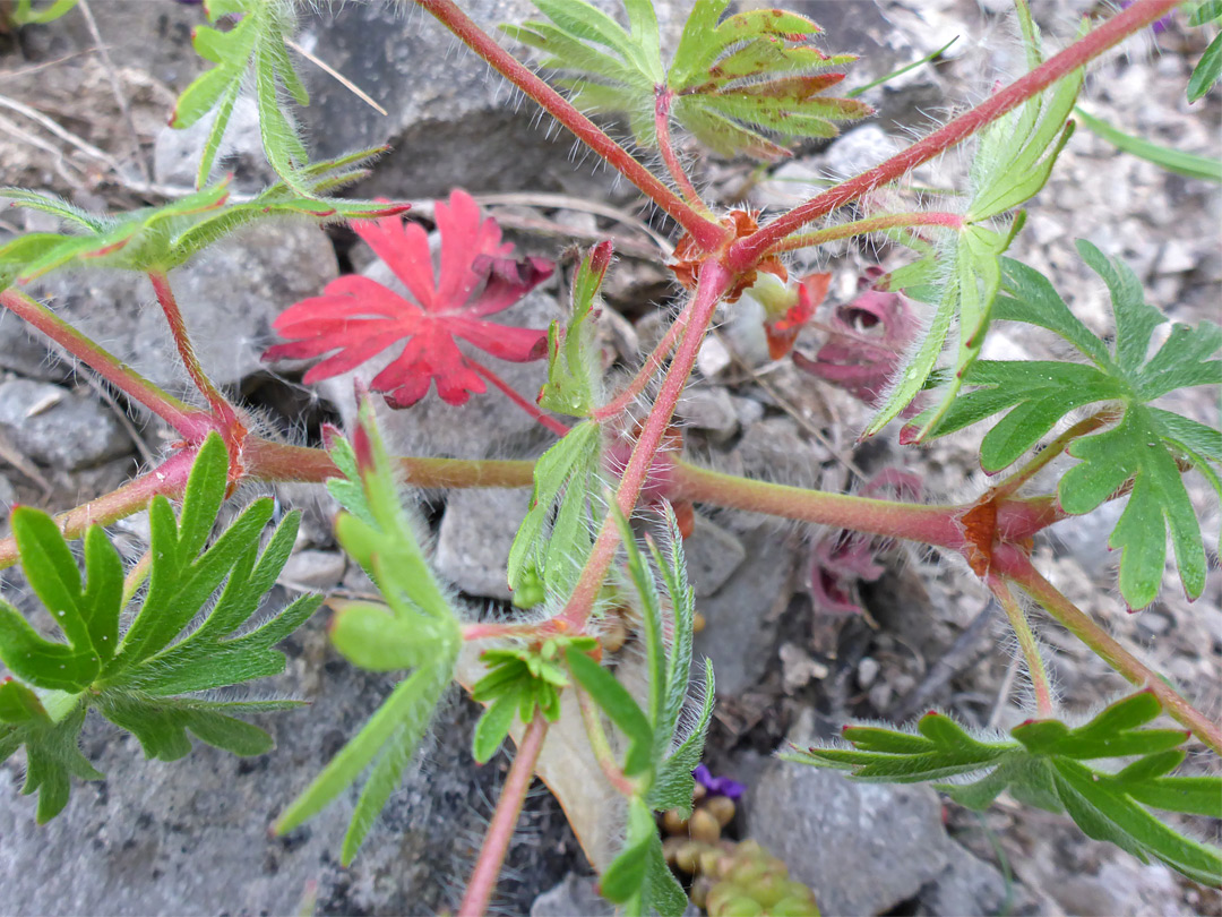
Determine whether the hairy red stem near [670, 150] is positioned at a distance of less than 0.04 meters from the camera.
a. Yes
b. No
b.
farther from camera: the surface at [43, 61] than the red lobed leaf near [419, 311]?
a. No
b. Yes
b.
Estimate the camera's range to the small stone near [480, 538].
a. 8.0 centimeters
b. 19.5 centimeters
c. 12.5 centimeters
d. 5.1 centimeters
c.
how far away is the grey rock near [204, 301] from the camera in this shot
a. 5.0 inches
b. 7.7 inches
a.
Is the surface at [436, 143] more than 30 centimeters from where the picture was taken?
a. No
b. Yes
a.
